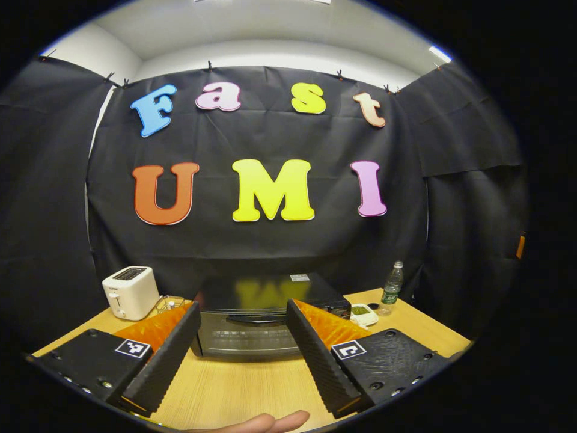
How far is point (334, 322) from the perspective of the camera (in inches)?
4.07

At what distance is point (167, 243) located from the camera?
2.096 feet

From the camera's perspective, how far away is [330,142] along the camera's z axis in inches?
32.58

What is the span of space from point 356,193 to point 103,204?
3.662ft

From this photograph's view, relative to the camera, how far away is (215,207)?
0.706 meters

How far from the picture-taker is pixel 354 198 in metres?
0.824

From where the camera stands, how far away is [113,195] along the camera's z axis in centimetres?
55.0

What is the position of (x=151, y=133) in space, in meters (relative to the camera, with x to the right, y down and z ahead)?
(-0.572, -0.428, 0.609)

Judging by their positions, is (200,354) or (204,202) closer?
(200,354)

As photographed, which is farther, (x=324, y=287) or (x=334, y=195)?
(x=334, y=195)

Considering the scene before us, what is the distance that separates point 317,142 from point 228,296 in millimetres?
790

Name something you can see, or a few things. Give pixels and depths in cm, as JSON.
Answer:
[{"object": "electric oven", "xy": [257, 316], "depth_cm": 28.1}]

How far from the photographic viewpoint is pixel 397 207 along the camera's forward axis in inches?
33.95

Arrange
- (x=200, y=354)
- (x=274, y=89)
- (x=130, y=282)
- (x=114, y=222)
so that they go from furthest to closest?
(x=274, y=89), (x=114, y=222), (x=130, y=282), (x=200, y=354)

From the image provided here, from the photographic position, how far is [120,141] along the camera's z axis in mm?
549

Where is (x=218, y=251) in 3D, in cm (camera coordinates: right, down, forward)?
(-26.5, 15.5, 68.9)

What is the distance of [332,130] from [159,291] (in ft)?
3.741

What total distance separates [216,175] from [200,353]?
684mm
